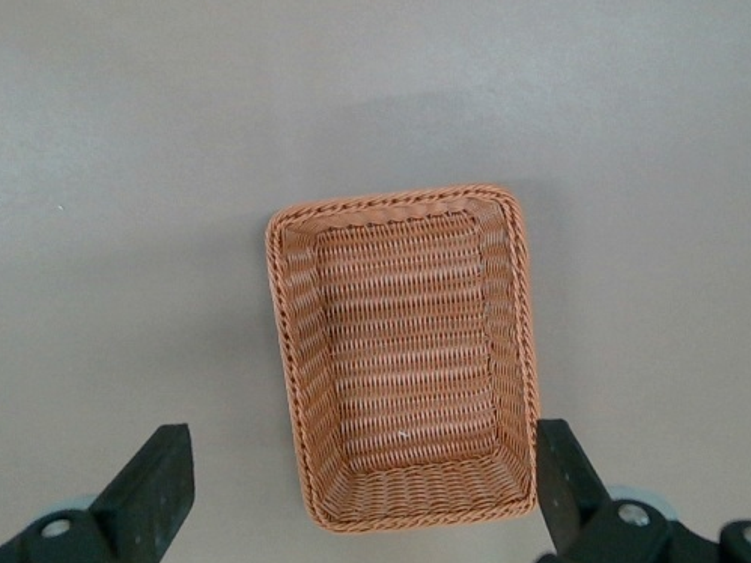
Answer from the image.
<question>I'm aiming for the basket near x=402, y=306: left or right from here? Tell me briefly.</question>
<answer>Right, judging by the image.</answer>
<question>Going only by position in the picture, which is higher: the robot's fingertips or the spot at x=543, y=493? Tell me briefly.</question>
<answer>The robot's fingertips are higher in the picture.</answer>
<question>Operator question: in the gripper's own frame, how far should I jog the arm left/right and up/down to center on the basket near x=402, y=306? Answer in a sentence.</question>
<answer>Move the gripper 13 mm right and 83 mm down.</answer>
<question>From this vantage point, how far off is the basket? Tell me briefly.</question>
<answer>Close to 610 mm.</answer>
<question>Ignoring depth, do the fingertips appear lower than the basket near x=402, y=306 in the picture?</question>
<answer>Yes.</answer>
